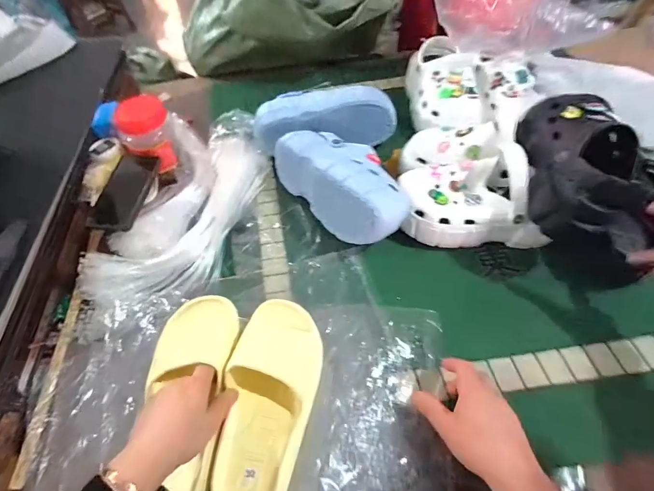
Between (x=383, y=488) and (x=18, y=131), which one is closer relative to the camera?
(x=383, y=488)

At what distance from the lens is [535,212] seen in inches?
20.72

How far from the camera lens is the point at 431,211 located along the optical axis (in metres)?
0.566

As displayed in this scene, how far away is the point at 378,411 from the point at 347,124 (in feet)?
1.542

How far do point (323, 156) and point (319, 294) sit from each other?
21.6cm

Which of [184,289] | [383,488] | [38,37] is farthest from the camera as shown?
[38,37]

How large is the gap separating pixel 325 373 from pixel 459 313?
0.215 m

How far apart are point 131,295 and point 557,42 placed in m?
0.863

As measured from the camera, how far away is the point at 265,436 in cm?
41.1

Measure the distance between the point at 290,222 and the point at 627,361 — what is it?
19.03 inches

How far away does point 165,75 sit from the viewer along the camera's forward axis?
121.9 centimetres

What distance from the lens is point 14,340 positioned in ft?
1.384

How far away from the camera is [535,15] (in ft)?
2.417

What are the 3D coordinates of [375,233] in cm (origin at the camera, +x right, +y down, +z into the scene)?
(6.8, -1.8, 55.3)

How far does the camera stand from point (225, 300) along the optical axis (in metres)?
0.512

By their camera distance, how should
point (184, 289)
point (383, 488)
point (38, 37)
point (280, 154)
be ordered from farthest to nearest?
point (38, 37)
point (280, 154)
point (184, 289)
point (383, 488)

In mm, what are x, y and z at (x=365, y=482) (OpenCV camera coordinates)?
(40, 255, 405)

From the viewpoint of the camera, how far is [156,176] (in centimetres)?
59.8

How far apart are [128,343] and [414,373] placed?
382 millimetres

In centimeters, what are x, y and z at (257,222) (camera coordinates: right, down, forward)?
(-12.0, -4.0, 61.7)

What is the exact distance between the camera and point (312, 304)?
518mm

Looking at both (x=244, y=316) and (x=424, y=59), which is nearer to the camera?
(x=244, y=316)
